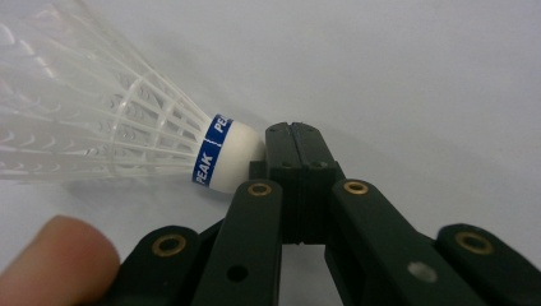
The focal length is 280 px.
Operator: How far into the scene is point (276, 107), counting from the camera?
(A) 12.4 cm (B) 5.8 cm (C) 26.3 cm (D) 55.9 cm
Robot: A
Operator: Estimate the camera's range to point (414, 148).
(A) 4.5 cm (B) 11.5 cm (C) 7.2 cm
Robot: B
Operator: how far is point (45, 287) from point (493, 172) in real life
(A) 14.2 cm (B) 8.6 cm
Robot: A
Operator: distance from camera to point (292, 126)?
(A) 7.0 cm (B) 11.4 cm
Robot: B
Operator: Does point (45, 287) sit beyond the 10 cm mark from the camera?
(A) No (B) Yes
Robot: A
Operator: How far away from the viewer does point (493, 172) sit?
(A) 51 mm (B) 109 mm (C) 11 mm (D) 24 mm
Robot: B
